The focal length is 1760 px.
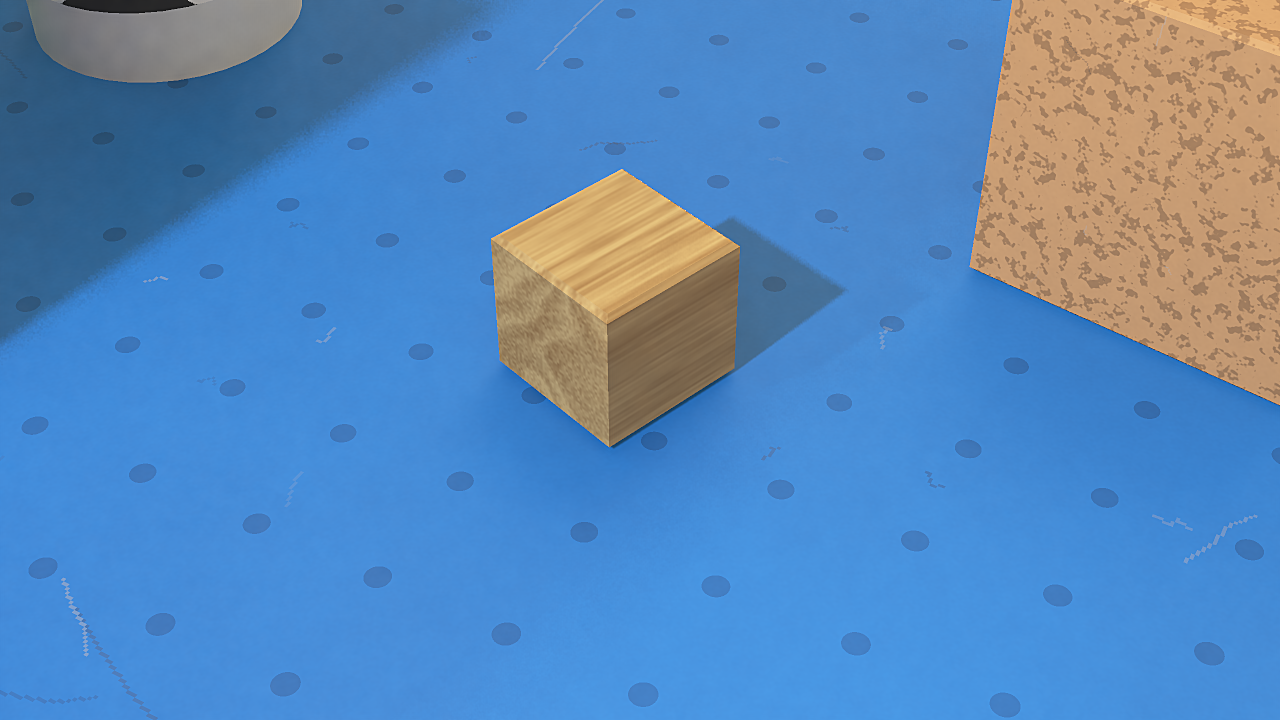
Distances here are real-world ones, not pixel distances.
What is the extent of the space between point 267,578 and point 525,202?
9.1 cm

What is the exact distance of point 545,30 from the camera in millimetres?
346

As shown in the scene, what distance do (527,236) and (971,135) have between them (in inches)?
4.01

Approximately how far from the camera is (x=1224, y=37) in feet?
0.782

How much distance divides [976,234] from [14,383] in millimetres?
153

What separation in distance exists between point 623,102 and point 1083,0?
10.2cm

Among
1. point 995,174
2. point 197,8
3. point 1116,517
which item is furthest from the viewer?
point 197,8

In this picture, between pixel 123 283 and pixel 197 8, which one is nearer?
pixel 123 283

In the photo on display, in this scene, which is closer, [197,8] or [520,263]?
[520,263]

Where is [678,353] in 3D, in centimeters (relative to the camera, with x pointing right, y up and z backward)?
(0.6, 0.1, -25.9)

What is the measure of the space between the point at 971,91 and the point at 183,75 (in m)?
0.148

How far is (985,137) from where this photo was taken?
31.9 cm

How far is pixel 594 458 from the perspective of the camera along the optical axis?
10.18 inches

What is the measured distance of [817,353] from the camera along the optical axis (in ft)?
0.904

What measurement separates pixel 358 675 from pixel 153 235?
10.3 cm

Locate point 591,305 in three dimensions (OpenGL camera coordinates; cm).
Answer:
(-0.7, 0.8, -24.5)

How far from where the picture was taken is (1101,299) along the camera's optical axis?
0.276 meters

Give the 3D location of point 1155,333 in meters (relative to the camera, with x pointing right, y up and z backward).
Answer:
(0.080, 0.004, -0.273)

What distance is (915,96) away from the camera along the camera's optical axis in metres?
0.329

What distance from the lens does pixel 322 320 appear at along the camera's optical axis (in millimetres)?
282

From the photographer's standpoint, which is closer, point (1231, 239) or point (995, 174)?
point (1231, 239)

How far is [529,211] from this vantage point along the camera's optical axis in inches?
11.92

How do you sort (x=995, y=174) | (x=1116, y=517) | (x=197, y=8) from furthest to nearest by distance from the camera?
(x=197, y=8)
(x=995, y=174)
(x=1116, y=517)
